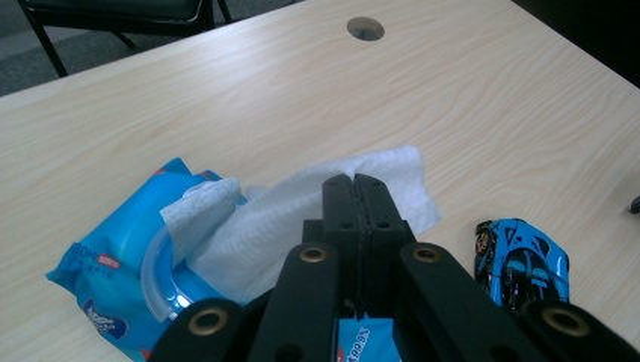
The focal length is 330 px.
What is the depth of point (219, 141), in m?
0.31
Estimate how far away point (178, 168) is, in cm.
23.1
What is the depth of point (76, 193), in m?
0.27
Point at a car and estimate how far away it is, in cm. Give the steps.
Pixel: (521, 272)
Edges: (476, 266), (568, 266)
Span in pixels = 568 - 476 = 92 px
Actual span ≈ 7.0 cm
Depth = focal length × actual span / span in pixels = 330 × 7.0 / 92 = 25.1 cm
